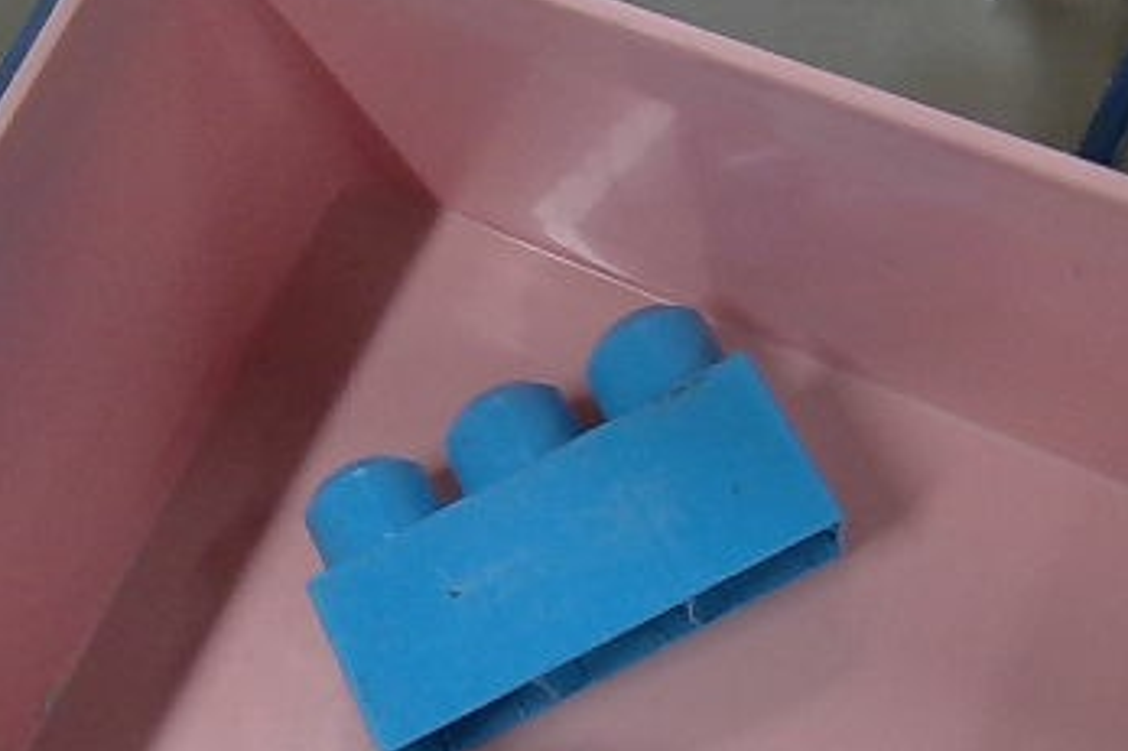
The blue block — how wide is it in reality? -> Close to 6.1 centimeters.
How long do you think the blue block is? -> My estimate is 9.5 centimeters.
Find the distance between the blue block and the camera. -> The depth is 28.1 centimeters.
